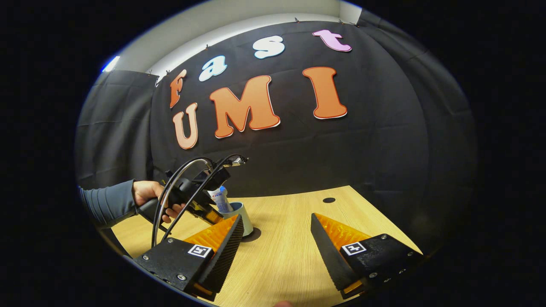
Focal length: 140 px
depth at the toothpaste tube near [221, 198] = 0.309m
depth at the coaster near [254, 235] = 0.349m
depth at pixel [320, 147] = 0.594m
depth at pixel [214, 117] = 0.684m
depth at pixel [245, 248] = 0.282m
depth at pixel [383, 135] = 0.498m
